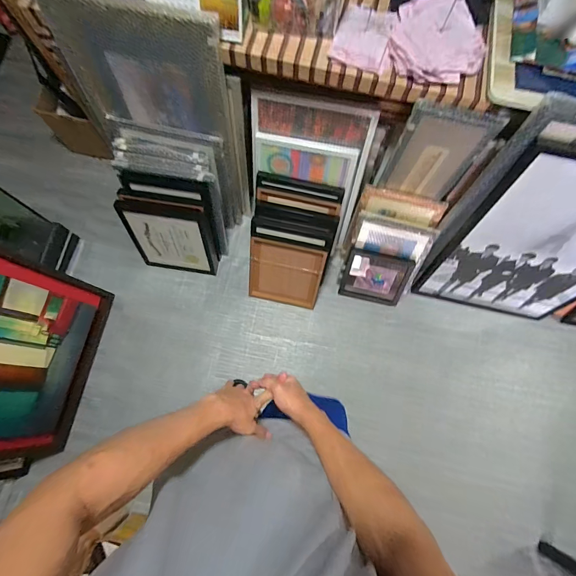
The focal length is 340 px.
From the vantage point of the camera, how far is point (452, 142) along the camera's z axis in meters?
0.945

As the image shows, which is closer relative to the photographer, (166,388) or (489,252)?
(489,252)

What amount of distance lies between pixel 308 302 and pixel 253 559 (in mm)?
1178

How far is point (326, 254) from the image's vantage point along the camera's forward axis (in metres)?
1.245

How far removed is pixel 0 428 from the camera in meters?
1.087

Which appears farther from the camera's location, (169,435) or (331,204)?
(331,204)

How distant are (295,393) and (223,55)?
85.5 cm

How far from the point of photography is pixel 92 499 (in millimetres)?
325

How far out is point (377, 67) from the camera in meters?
0.843

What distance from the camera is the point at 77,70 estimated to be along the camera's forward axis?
38.79 inches

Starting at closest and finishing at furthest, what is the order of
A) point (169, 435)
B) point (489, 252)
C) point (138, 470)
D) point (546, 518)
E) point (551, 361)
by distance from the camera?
point (138, 470), point (169, 435), point (489, 252), point (546, 518), point (551, 361)

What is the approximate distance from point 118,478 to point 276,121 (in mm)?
1053

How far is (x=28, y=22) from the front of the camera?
3.046 feet

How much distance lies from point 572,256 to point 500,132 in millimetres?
538

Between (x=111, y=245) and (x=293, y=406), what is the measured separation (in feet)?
4.428

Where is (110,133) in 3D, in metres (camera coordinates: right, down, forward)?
(-0.616, -0.536, 1.175)

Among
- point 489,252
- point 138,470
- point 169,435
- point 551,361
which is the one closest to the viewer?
point 138,470

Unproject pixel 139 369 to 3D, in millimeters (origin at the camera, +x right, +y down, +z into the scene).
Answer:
(-611, 333, 1390)

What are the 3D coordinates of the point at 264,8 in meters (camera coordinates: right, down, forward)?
(-0.058, -0.678, 0.820)

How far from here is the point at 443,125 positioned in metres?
0.878

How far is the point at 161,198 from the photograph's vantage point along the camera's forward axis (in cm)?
122.2

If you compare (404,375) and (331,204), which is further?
(404,375)

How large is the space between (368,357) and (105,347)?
3.642 feet
